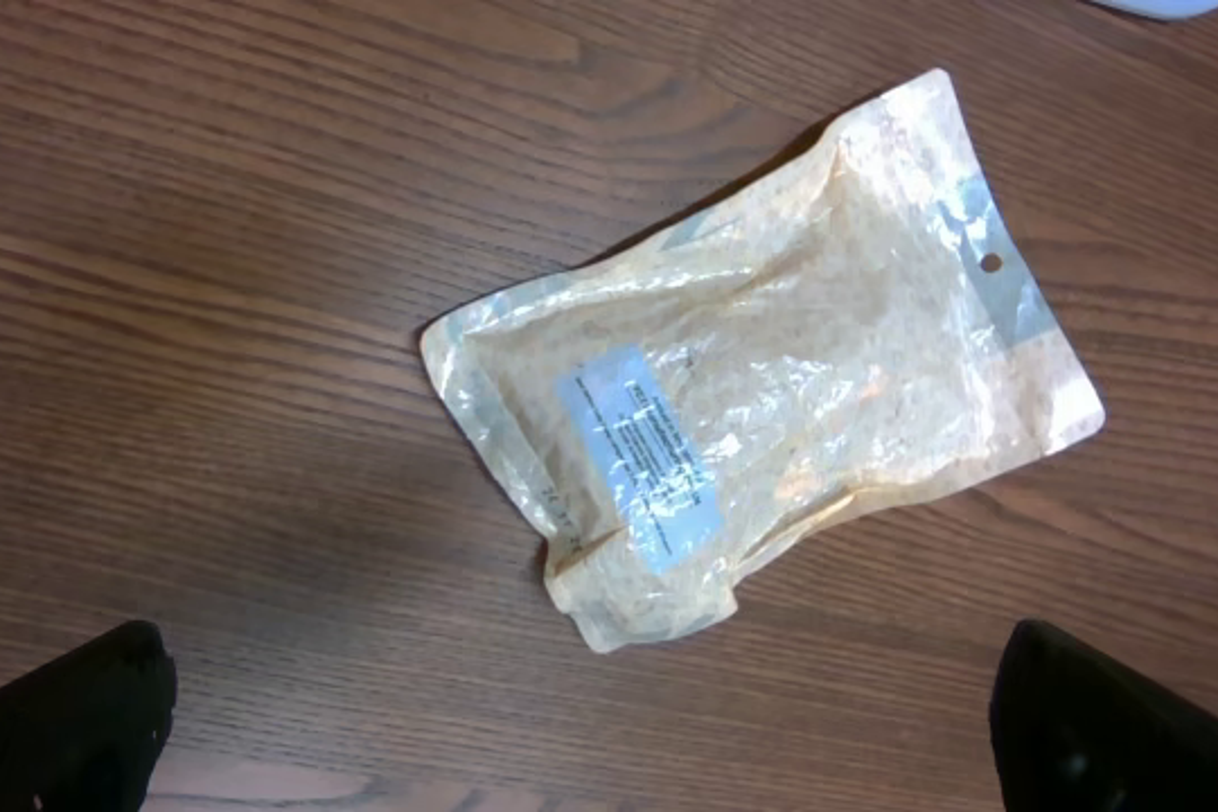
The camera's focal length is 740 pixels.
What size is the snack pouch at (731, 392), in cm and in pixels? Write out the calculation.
True size ≈ 22.1 cm
Opposite edges: (515, 501), (1013, 251)
Size in the image = √((1013 − 515)² + (501 − 251)²) = 557 px
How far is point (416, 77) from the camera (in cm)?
25.9
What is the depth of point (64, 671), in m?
0.076
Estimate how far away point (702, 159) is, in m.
0.285
